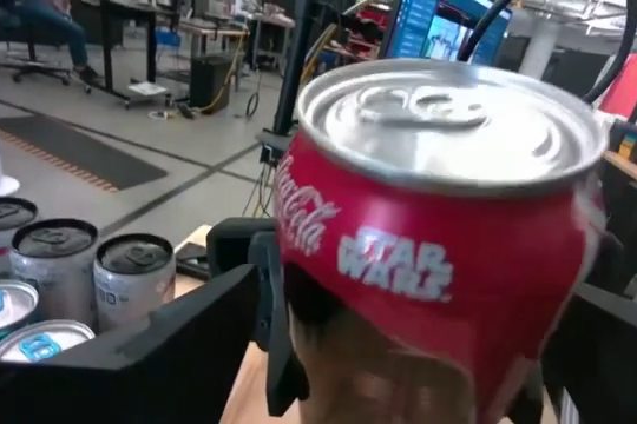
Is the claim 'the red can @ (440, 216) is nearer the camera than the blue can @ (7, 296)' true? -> yes
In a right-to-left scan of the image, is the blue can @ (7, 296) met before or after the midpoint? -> after
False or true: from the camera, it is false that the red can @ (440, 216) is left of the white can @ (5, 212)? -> true
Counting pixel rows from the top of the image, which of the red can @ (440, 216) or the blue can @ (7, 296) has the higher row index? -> the blue can
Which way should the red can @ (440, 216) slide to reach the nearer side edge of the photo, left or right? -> right
